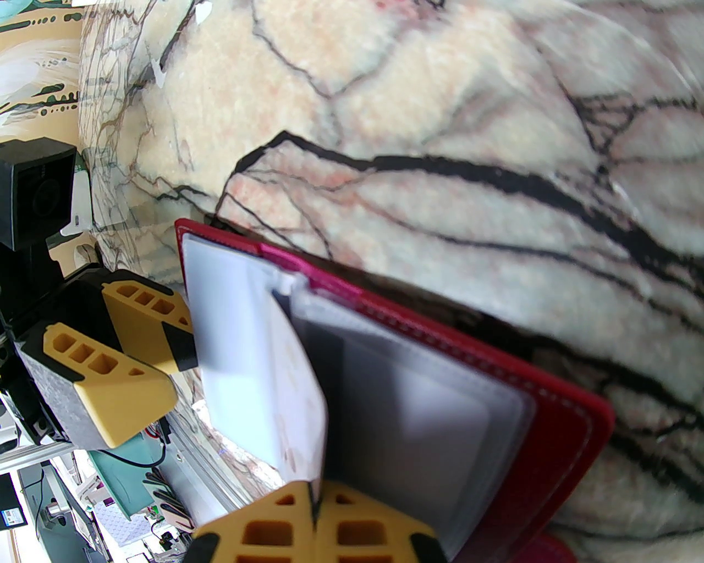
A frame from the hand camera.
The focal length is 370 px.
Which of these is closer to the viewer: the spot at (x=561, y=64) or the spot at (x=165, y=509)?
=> spot at (x=561, y=64)
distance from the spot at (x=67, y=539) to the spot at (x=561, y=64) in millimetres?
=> 1108
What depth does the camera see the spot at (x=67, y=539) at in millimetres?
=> 576
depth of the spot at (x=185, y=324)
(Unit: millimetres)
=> 165
